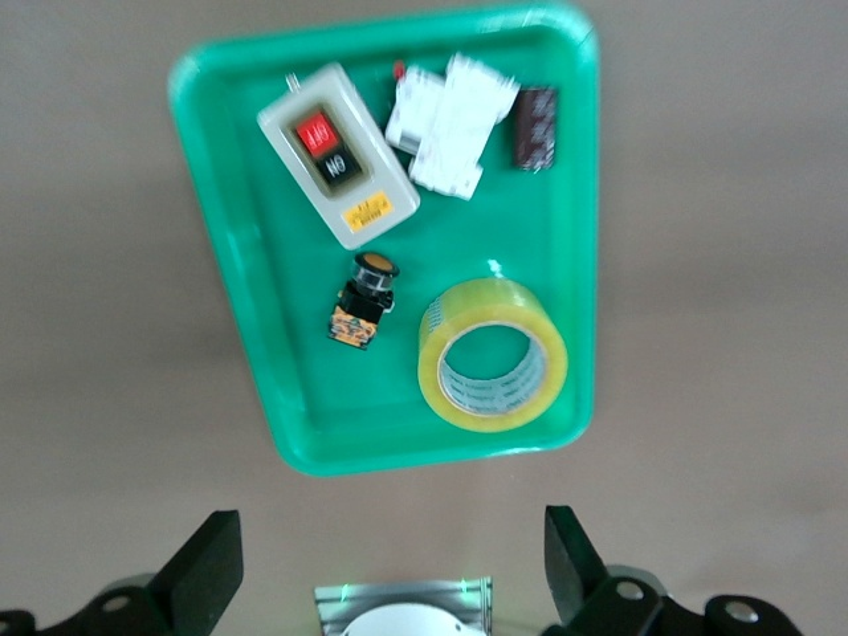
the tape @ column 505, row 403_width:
10.7 cm
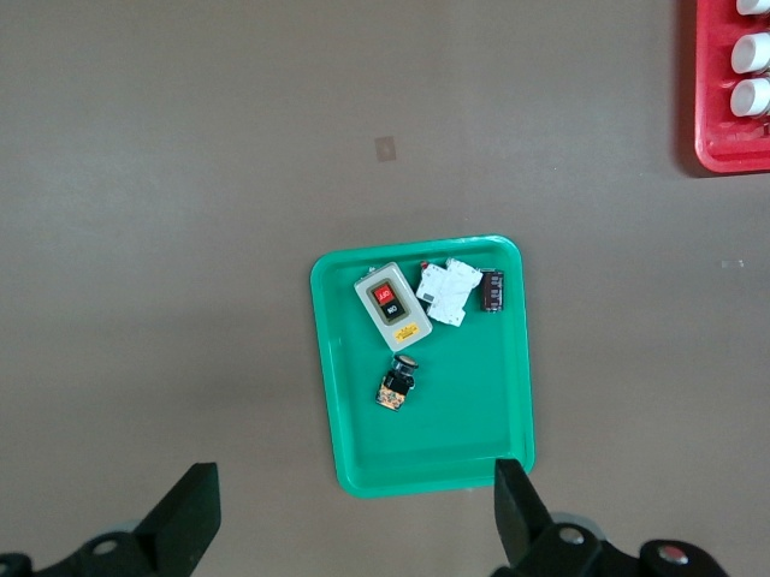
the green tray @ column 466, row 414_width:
26.2 cm
